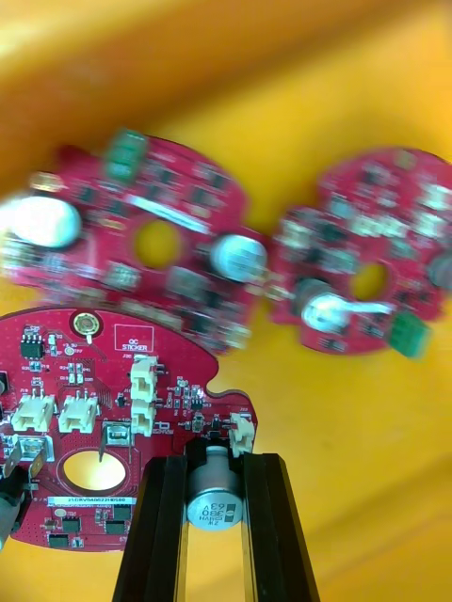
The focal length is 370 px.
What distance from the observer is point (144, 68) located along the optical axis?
0.127m

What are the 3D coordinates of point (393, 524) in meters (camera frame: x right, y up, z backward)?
(0.104, -0.137, -0.215)

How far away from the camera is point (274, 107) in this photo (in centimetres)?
13.8

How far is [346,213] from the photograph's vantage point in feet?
0.465

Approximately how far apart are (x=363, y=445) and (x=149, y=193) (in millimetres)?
167

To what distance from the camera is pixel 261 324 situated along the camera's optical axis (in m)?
0.162

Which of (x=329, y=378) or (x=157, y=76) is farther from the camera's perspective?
(x=329, y=378)

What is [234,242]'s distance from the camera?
0.127 meters

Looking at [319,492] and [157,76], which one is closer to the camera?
[157,76]

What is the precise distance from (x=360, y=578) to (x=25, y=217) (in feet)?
0.845

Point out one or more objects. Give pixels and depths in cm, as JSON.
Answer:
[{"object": "board", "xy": [104, 415], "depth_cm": 11.4}]

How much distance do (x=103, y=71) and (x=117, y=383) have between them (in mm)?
104

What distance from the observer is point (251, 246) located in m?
0.129

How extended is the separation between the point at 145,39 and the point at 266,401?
154 mm

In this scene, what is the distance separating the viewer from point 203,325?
145mm

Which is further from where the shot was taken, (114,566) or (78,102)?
(114,566)

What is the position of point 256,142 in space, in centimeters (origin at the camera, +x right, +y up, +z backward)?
(1.5, 5.7, -14.0)

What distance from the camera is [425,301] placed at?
0.167 m
